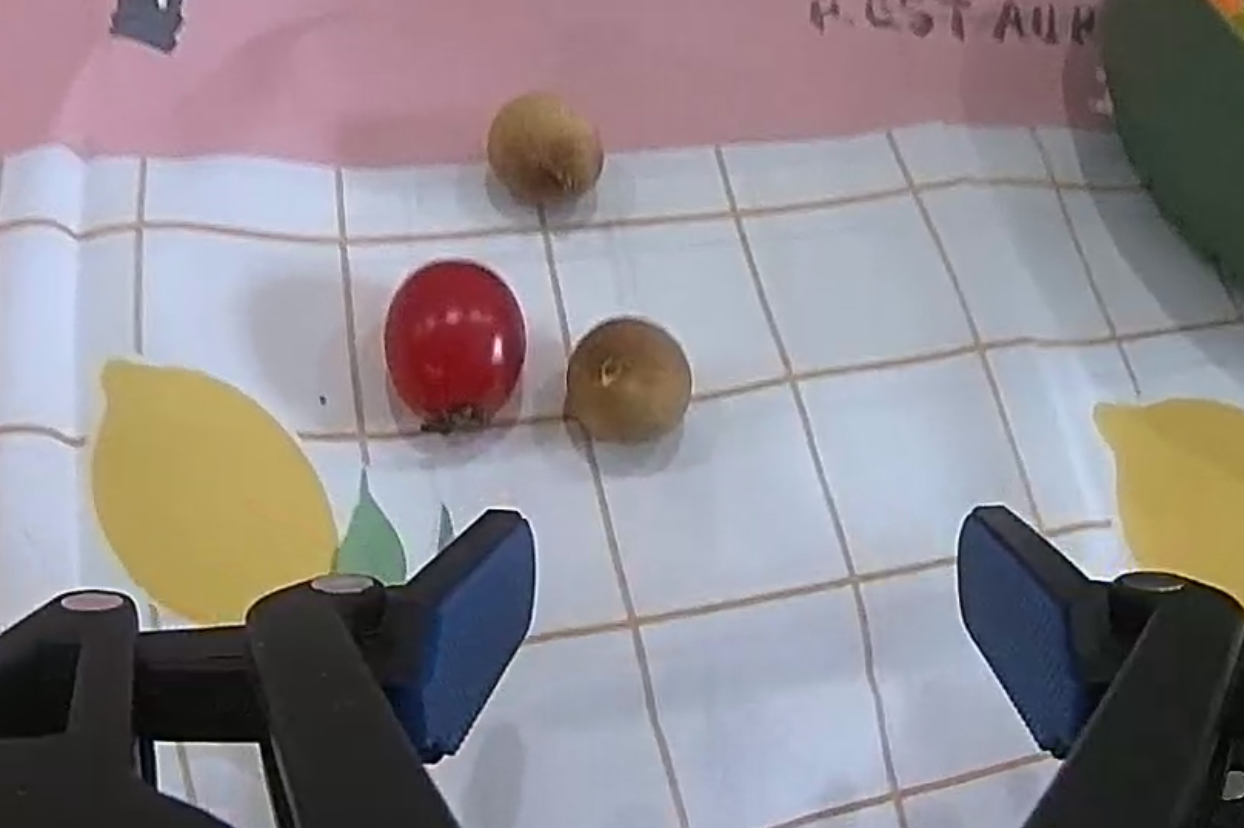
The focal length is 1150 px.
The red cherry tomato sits 0.232 m from the camera.
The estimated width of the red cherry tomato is 0.030 m.
